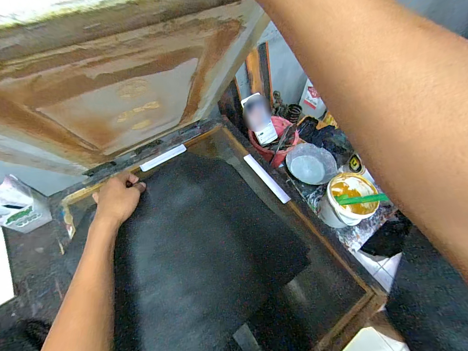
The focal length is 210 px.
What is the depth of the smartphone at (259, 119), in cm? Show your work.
Opposite edges: (252, 94), (265, 145)
True size across the line of sight ≈ 16.4 cm
Apparent size = sqrt((265 - 252)^2 + (145 - 94)^2) = 53 px
Depth = focal length * true size / apparent size = 210 * 16.4 / 53 = 65.0 cm
